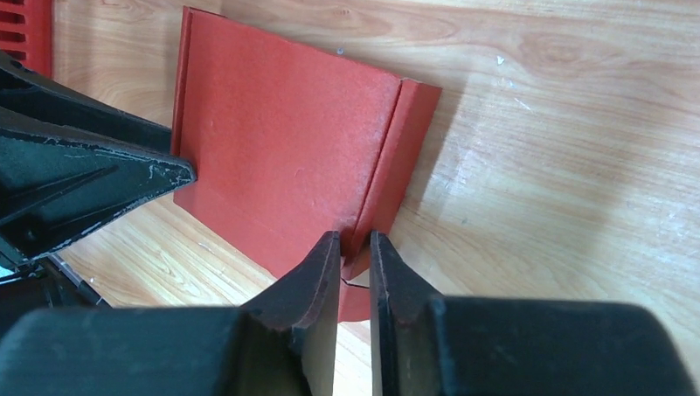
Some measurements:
Which has the larger distance to the camera, the spot at pixel (x=583, y=227) or the box seen at (x=283, y=148)? Answer: The box seen at (x=283, y=148) is the more distant one.
8 centimeters: is the spot at pixel (x=348, y=131) farther than that from the camera? (Y/N) Answer: Y.
Let me know the depth of the spot at pixel (x=577, y=209). Answer: The depth is 12.2 centimeters.
camera to the spot at pixel (x=654, y=226) distance pls Answer: About 11.1 centimeters.
What is the distance between the spot at pixel (x=348, y=131) and the box seen at (x=283, y=148), measured point to point? Answer: roughly 3.4 centimeters
Compute the depth of the spot at pixel (x=678, y=239) in camera coordinates. Answer: It's 10.9 centimeters away.
Guess how far the spot at pixel (x=29, y=113) is from the lens. Answer: About 17.1 centimeters from the camera.
What's the z-distance of the spot at pixel (x=477, y=218) from the camera? Answer: The spot at pixel (x=477, y=218) sits about 14.1 centimeters away.
